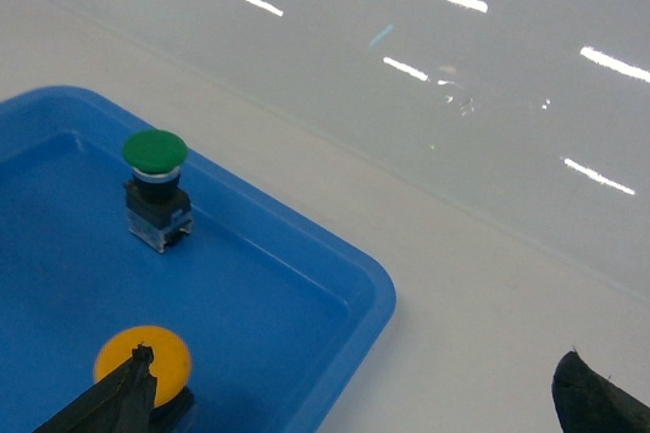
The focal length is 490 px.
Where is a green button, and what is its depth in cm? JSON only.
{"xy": [153, 150], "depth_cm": 28.4}
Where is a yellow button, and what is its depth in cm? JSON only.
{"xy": [172, 364], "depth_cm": 20.0}
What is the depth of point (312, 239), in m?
0.329
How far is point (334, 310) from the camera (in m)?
0.328
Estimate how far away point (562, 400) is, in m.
0.095
